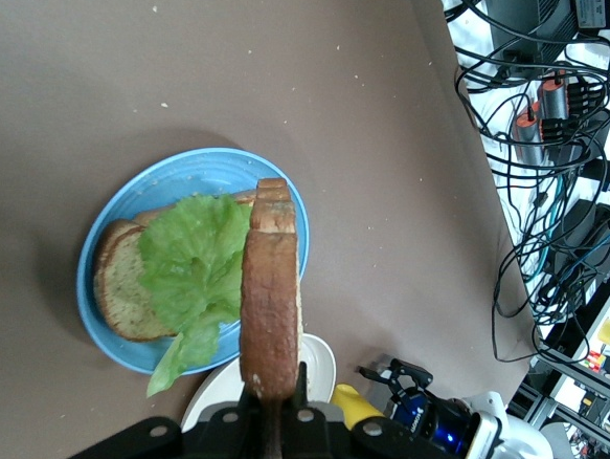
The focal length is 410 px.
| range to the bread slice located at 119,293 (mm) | 298 |
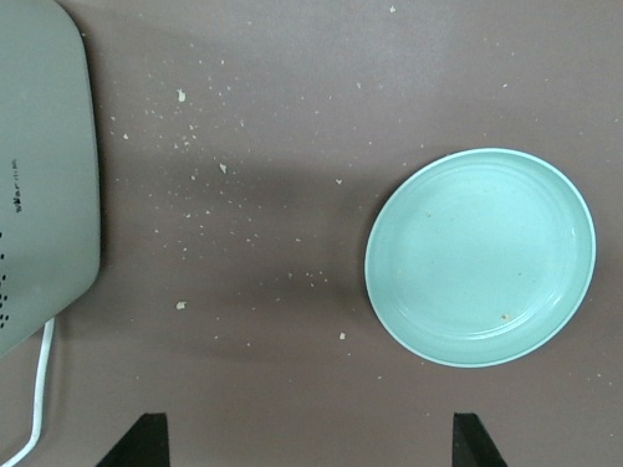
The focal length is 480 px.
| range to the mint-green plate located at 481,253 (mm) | 421 |
